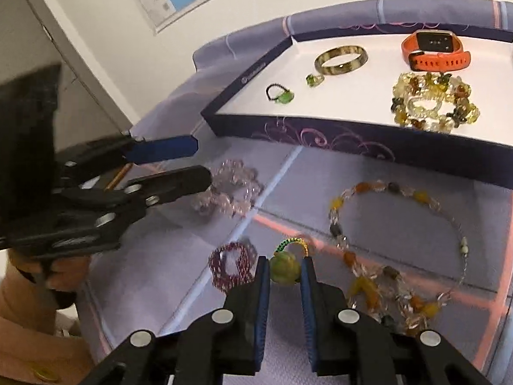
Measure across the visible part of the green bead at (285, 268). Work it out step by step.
Real size ≈ 1.7 cm
Edges: (285, 251), (285, 285)
Size in pixels = 285 - 251 = 34 px
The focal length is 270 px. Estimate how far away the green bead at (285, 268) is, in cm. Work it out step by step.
Distance = focal length × real size / size in pixels = 270 × 1.7 / 34 = 13.5 cm
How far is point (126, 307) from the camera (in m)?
0.177
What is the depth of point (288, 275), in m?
0.128
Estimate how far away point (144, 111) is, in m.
1.203
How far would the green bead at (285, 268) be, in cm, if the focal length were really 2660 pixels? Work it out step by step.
Distance = focal length × real size / size in pixels = 2660 × 1.7 / 34 = 133.0 cm
